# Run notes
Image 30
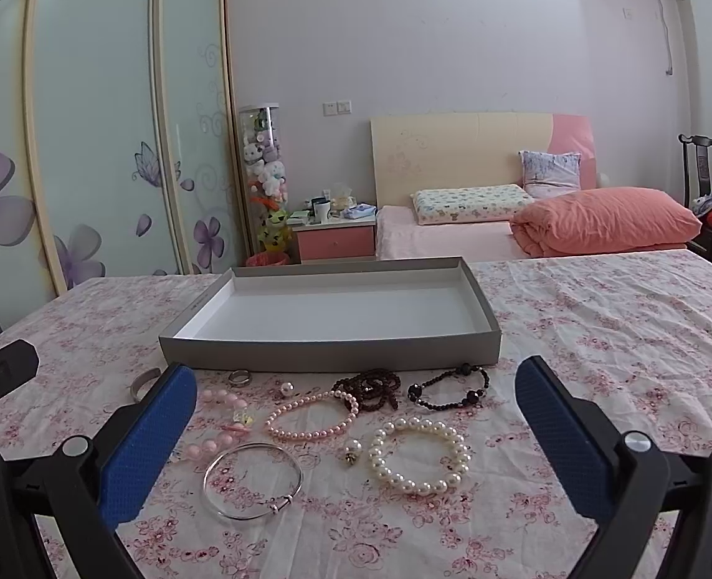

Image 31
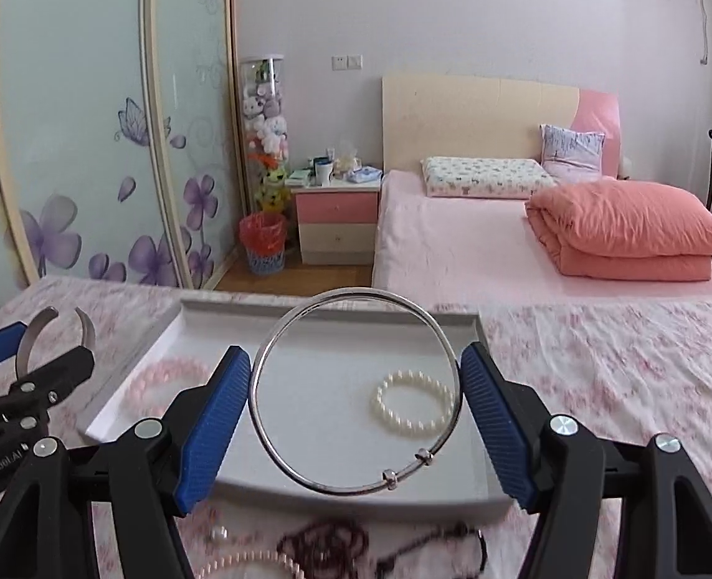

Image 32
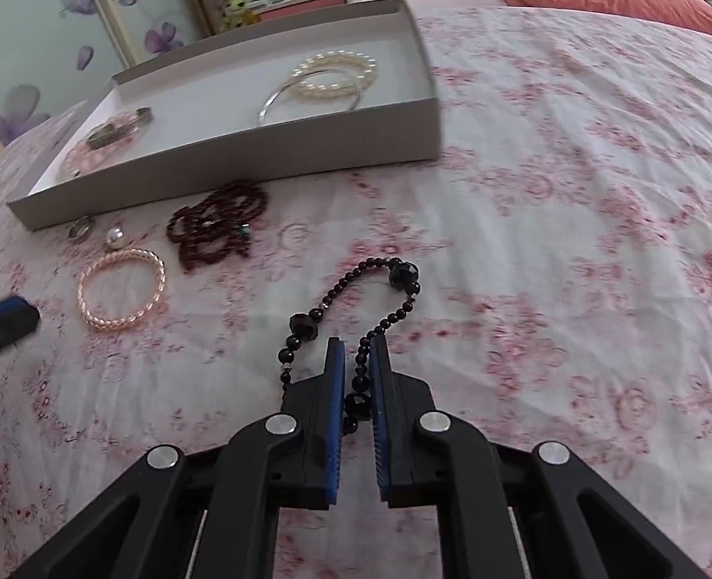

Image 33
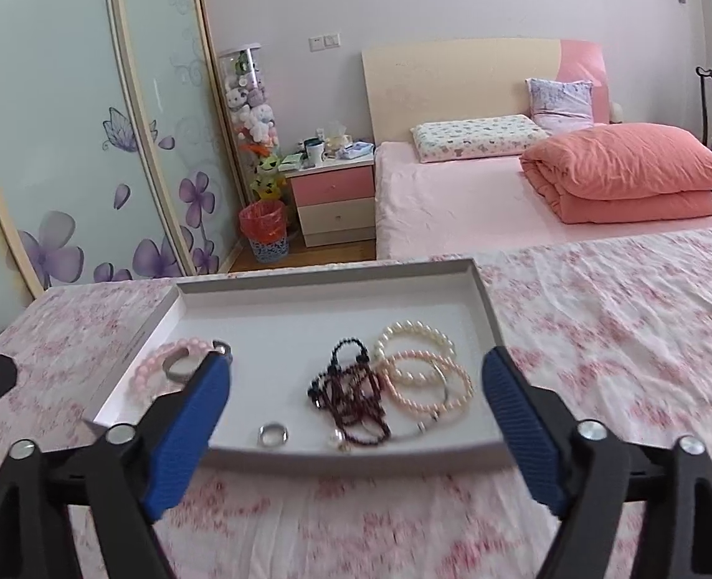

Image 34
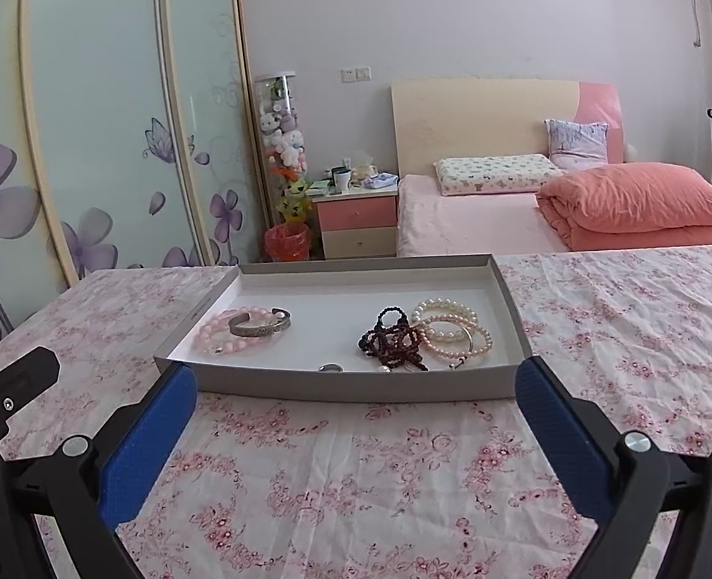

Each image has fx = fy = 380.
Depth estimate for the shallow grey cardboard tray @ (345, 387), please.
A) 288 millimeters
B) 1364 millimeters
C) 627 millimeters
A
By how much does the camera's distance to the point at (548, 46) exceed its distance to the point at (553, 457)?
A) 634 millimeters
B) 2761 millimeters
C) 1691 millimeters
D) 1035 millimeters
C
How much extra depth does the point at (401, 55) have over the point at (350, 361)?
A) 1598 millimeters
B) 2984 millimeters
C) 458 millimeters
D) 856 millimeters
A
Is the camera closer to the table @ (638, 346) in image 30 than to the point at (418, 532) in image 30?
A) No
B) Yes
A
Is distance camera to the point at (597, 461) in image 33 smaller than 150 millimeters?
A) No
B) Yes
B
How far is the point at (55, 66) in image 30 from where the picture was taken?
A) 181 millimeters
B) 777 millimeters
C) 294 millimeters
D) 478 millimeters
B
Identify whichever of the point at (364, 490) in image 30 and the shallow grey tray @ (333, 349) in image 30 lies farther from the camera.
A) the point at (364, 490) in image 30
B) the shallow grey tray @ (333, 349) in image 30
B
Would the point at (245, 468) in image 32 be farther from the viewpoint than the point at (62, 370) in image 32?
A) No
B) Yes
A
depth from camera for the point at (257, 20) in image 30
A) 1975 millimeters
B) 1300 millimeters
A
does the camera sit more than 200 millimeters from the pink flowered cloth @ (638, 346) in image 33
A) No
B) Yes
B
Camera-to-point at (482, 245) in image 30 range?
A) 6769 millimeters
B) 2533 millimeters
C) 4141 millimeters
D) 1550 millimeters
D
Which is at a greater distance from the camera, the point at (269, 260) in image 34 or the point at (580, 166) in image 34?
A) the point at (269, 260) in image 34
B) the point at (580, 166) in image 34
A
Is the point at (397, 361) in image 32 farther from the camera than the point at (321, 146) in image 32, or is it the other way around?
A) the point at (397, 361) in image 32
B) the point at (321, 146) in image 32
B
